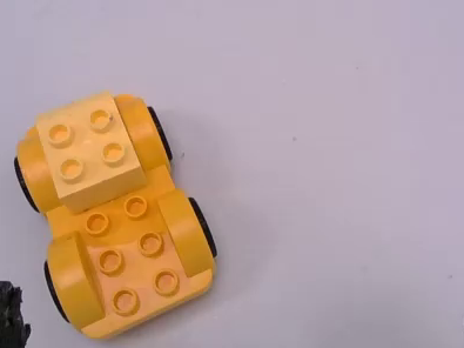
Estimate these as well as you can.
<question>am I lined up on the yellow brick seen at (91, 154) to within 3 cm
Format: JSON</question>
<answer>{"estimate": false}</answer>
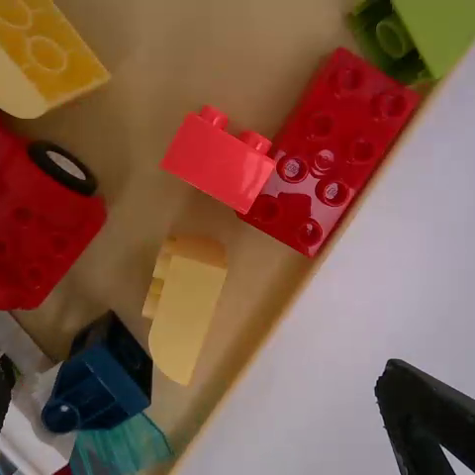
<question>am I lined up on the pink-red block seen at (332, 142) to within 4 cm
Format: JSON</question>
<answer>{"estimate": false}</answer>
